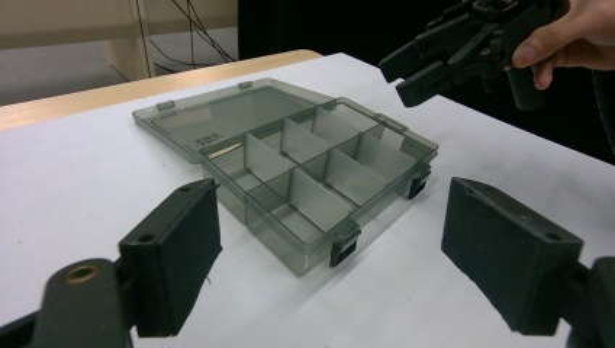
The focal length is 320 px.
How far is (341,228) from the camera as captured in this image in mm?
222

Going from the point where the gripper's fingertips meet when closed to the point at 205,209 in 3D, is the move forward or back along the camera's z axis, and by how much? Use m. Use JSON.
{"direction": "back", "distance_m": 0.025}

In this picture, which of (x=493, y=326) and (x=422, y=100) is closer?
(x=493, y=326)

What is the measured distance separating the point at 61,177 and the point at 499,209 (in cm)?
32.6

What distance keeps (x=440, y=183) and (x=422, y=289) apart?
5.60 inches

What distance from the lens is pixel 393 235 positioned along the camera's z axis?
0.895 ft

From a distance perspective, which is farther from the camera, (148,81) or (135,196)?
(148,81)

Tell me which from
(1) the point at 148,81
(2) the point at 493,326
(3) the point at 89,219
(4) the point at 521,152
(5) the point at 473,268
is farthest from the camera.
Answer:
(1) the point at 148,81

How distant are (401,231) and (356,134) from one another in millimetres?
107

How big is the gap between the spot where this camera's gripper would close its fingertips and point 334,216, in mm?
134

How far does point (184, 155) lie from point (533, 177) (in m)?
0.393

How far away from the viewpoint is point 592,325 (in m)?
0.058

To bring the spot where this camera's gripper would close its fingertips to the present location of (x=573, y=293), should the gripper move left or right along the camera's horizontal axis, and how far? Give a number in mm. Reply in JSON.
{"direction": "right", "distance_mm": 45}

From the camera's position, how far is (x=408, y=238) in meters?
0.272

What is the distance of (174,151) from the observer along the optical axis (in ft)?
0.960

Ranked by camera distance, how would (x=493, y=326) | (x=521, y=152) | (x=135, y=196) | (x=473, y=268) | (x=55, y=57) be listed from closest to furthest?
(x=473, y=268), (x=493, y=326), (x=135, y=196), (x=521, y=152), (x=55, y=57)

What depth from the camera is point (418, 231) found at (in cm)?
28.1

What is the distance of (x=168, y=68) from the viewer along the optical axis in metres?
1.896

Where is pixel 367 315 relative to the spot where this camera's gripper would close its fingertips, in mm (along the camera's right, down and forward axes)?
(31, 88, 99)

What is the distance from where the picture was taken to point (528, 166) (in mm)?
395

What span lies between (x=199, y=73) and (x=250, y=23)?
1044 millimetres

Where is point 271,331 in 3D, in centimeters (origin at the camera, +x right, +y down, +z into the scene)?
(-2.2, 9.8, 19.6)

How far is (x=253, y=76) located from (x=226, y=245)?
0.327 metres

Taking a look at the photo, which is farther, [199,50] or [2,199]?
[199,50]

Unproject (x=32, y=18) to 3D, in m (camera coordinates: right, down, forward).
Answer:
(-1.045, -0.594, 1.190)

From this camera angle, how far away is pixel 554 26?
23.0cm

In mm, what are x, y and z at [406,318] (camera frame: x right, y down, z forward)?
(68, 99, 215)
